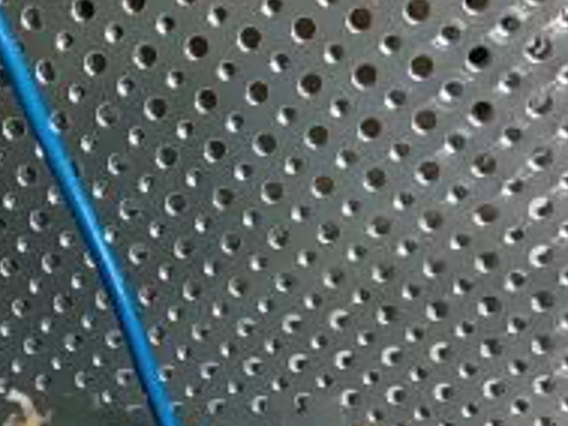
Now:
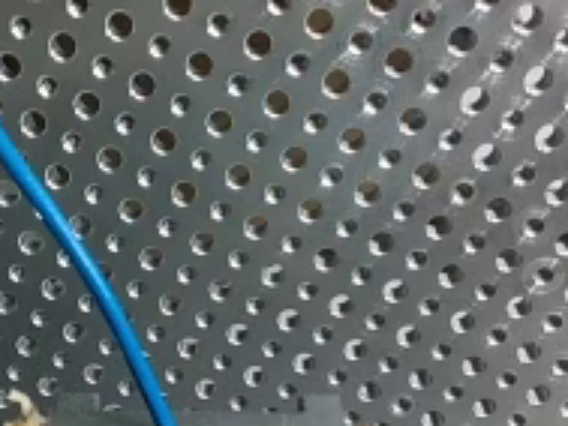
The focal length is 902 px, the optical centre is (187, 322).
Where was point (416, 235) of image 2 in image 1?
[468, 308]
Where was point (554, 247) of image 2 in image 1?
out of view
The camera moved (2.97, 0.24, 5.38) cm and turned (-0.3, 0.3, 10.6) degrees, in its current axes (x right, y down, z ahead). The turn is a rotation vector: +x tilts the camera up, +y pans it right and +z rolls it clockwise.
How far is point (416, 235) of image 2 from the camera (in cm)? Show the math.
Same point in image 1: (468, 308)
Lens distortion: small
Without the rotation = (468, 308) rotated by (0.3, -0.3, -10.6) degrees = (455, 252)
Shift in x = 455 - 416 = 39 px
Pixels from centre = 455 - 187 = 268 px
Depth = (focal length × move right - pixels from centre × move ahead) / shift = (902 × 2.97 - 268 × 5.38) / 39 = (2678.94 - 1441.84) / 39 = 1237.1 / 39 = 31.7 cm
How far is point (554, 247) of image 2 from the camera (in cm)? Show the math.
Same point in image 1: out of view, so can't triangulate
Depth ≈ 31.8 cm
